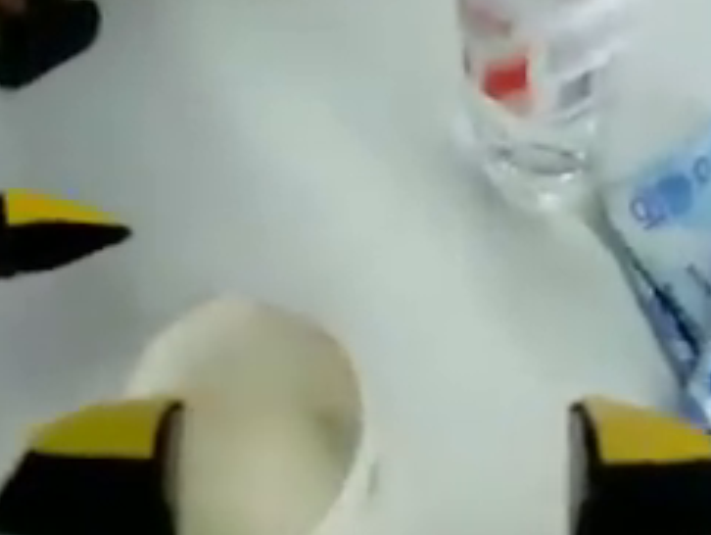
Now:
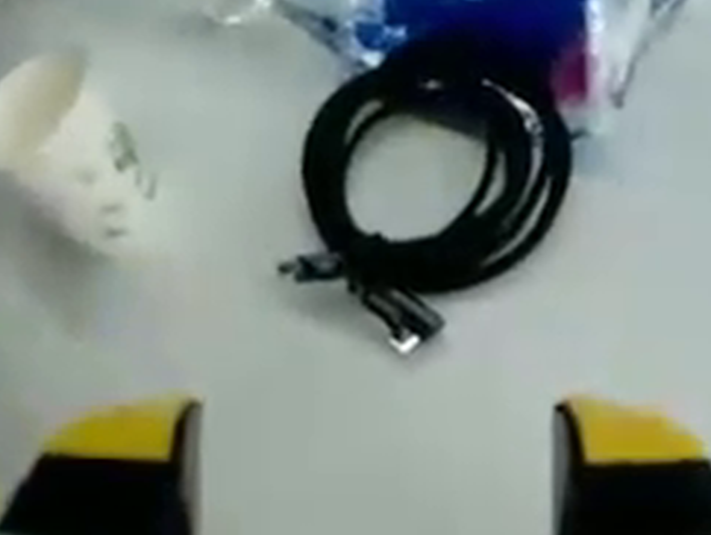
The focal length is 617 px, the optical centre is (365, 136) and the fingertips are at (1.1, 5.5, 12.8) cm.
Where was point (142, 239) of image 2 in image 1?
out of view
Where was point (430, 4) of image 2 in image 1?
out of view
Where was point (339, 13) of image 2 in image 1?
[693, 309]
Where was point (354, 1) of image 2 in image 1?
out of view
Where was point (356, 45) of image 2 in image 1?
[706, 386]
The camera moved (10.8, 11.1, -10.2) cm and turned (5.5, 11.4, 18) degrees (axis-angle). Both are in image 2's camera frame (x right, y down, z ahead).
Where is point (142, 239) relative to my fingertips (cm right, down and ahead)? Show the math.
Same point in image 1: out of view, so can't triangulate
Estimated depth ≈ 26.6 cm
Right of the camera ≈ -10.2 cm
Down from the camera ≈ 4.7 cm
Offset = (right, down, depth) − fingertips = (-10.2, 4.7, 26.6) − (1.1, 5.5, 12.8) = (-11.3, -0.8, 13.8) cm
Between the fingers? no
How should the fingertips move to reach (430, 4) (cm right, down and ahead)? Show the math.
Same point in image 1: out of view, so can't triangulate
Estimated depth ≈ 26.7 cm
Right of the camera ≈ 2.9 cm
Down from the camera ≈ -5.9 cm
Offset = (right, down, depth) − fingertips = (2.9, -5.9, 26.7) − (1.1, 5.5, 12.8) = (1.8, -11.4, 13.9) cm
Between the fingers? no
